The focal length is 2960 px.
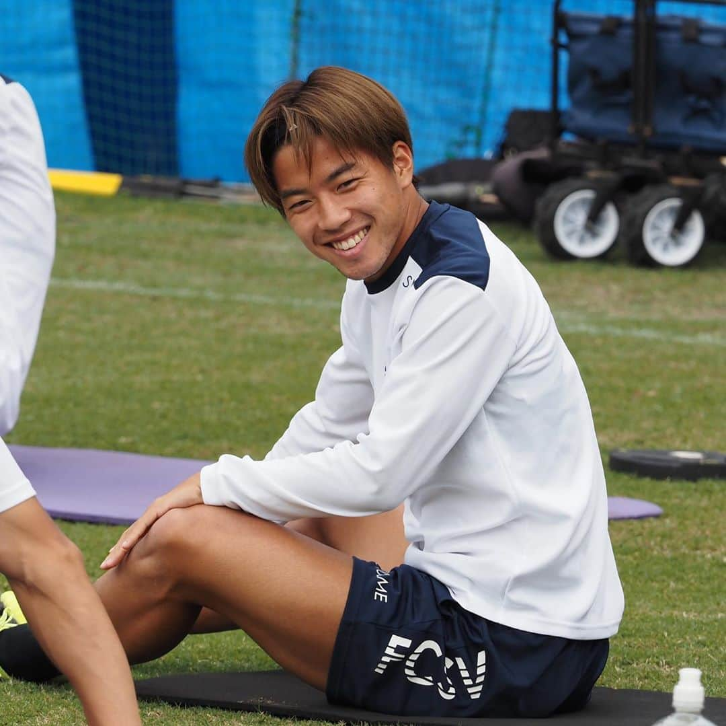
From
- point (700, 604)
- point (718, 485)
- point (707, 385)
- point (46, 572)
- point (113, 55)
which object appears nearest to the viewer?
point (46, 572)

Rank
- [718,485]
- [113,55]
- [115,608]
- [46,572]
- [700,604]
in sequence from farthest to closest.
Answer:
1. [113,55]
2. [718,485]
3. [700,604]
4. [115,608]
5. [46,572]

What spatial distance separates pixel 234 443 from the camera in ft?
34.1

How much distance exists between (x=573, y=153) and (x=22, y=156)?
11.3m

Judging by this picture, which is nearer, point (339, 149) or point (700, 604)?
point (339, 149)

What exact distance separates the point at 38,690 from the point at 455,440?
4.16ft

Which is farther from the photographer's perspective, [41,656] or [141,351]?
[141,351]

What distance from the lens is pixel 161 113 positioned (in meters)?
23.3

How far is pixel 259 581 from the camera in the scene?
5.07 meters

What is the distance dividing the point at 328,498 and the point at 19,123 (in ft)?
10.8

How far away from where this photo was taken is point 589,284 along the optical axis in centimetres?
1703

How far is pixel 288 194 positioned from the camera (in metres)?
5.28

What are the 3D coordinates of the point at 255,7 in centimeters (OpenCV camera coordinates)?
(-82, -273, 2270)

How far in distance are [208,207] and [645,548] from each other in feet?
46.8

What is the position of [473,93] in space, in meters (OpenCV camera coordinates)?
(0.88, -2.14, 23.47)

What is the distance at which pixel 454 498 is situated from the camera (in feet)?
17.0

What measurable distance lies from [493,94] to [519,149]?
222 cm

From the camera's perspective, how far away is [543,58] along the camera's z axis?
2328 centimetres

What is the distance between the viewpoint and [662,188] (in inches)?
690

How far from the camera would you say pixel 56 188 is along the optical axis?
22.6 meters

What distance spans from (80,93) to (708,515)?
1464 cm

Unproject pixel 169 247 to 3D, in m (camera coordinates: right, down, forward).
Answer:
(-1.25, -0.75, 19.17)

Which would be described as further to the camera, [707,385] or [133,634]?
[707,385]
